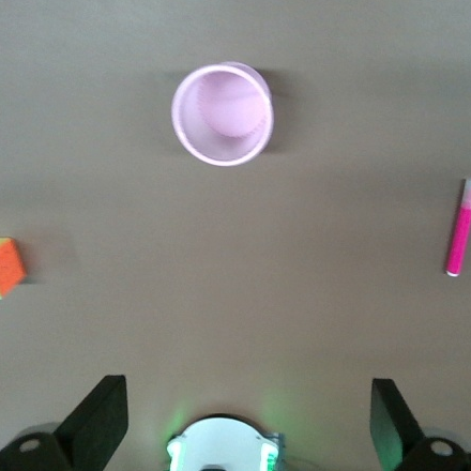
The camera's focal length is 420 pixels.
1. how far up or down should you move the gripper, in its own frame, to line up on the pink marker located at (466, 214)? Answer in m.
up 0.071
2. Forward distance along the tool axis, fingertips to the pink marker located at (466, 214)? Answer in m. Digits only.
0.354
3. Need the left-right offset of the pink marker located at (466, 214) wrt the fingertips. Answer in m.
right 0.246
